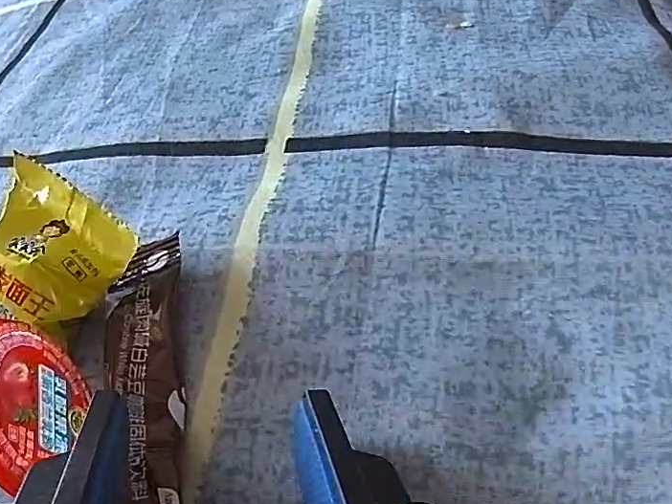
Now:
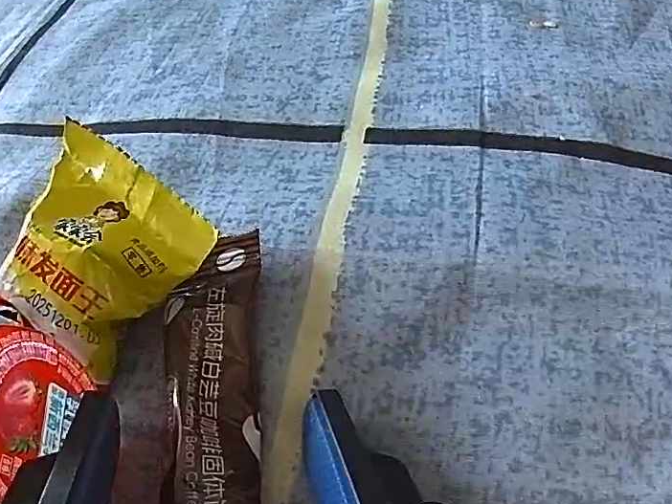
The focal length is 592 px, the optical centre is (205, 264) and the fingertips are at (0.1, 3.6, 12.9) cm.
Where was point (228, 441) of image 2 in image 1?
[154, 414]
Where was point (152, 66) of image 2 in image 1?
[103, 96]
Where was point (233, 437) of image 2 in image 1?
[160, 410]
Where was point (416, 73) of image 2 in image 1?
[336, 83]
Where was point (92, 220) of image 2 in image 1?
[38, 236]
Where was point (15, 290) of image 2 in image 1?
out of view
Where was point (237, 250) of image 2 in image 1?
[161, 252]
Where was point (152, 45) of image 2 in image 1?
[104, 76]
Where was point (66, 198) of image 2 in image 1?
[18, 220]
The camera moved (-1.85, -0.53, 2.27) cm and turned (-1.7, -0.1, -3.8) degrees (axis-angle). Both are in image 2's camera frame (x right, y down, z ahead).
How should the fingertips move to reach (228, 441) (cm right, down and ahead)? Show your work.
Match in image 1: (154, 414)
Lens distortion: small
Without the rotation = (154, 414) rotated by (1.7, 0.1, 3.8) degrees = (146, 392)
Shift in x = 146 - 228 = -82 px
Pixels from centre = 146 - 205 = -59 px
Depth = (focal length * move right - pixels from centre * move ahead) / shift = (592 * (-1.85) - (-59) * 2.27) / (-82) = (-1095.2 - (-133.93)) / (-82) = -961.27 / (-82) = 11.7 cm
Right of the camera = (x - centre x) * depth / focal length = (228 - 205) * 11.7 / 592 = 0.5 cm
Down from the camera = (y - centre y) * depth / focal length = (441 - 264) * 11.7 / 592 = 3.5 cm
Offset = (right, down, depth) - fingertips = (0.5, 3.5, 11.7) - (0.1, 3.6, 12.9) = (0.4, -0.1, -1.2) cm
If I closed now, would that point be between the fingertips? yes
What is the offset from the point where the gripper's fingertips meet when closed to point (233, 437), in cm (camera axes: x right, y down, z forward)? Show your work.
Match in image 1: (160, 410)
Lens distortion: small
Without the rotation = (160, 410) rotated by (1.7, 0.1, 3.8) degrees = (152, 388)
Shift in x = 152 - 233 = -81 px
Pixels from centre = 152 - 205 = -53 px
Depth = (focal length * move right - pixels from centre * move ahead) / shift = (592 * (-1.85) - (-53) * 2.27) / (-81) = (-1095.2 - (-120.31)) / (-81) = -974.89 / (-81) = 12.0 cm
Right of the camera ~ 0.6 cm
Down from the camera ~ 3.7 cm
Offset = (right, down, depth) - fingertips = (0.6, 3.7, 12.0) - (0.1, 3.6, 12.9) = (0.5, 0.1, -0.9) cm
If I closed now, would that point be between the fingertips? yes
